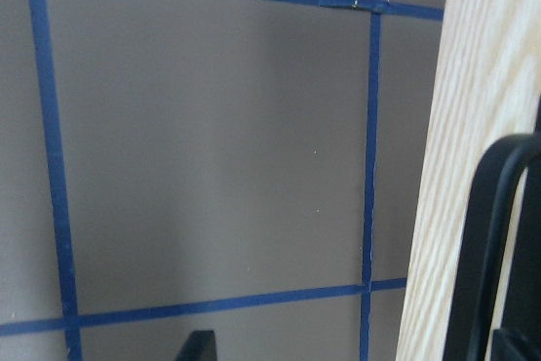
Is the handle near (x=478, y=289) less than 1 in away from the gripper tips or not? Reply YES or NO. NO.
